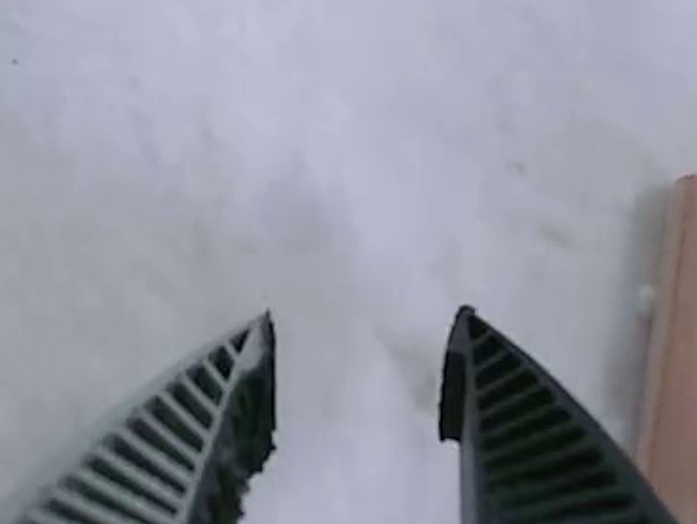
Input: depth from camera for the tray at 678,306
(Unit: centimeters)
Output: About 15.3 centimeters
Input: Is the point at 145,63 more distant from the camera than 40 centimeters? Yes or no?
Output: No
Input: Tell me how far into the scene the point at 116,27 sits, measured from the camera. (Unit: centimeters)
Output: About 15.3 centimeters
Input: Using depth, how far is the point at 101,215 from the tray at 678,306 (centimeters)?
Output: About 10.2 centimeters
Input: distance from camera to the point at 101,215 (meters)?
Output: About 0.152 meters
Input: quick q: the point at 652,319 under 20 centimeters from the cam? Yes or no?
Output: Yes
